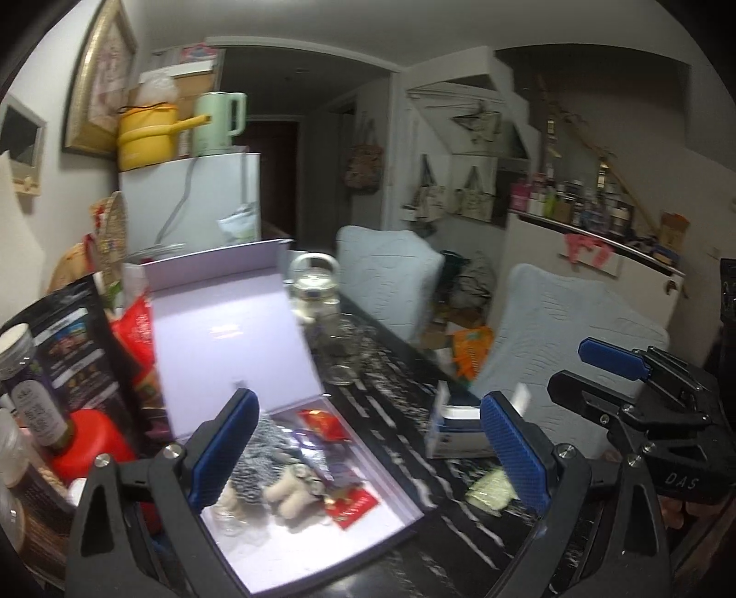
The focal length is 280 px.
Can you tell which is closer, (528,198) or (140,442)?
(140,442)

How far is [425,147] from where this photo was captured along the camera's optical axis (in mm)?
1896

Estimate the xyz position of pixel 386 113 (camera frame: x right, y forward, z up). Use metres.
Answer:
(0.152, 1.742, 1.478)

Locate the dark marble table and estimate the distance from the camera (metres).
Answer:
(414, 405), 0.456 metres

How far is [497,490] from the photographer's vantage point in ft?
0.929

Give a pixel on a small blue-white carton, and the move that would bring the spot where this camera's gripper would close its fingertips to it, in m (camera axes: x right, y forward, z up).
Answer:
(455, 433), offset (0.115, 0.199, -0.124)

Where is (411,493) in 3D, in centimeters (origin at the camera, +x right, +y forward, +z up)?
(5.8, 30.4, -23.4)

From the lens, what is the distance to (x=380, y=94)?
1743mm

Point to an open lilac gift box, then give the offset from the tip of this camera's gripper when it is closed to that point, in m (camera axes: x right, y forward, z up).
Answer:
[229, 331], offset (-0.194, 0.238, 0.005)

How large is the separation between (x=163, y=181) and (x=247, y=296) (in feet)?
2.231

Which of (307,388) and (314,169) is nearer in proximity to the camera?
(307,388)

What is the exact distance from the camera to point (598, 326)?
48.0 cm

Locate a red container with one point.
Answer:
(92, 441)

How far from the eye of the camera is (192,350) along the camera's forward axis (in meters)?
0.334

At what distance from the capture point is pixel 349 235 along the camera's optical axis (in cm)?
89.9

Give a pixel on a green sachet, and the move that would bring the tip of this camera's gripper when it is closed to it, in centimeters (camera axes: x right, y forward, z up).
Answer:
(490, 487), offset (16.2, 15.9, -19.6)

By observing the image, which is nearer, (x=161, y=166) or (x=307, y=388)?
(x=307, y=388)

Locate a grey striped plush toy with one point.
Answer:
(272,455)

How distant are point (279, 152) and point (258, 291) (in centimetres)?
364.3

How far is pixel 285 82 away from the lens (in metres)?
1.785

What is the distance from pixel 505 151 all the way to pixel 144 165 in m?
2.900

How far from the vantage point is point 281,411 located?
35.3 cm

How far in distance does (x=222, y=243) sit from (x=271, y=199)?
2960mm
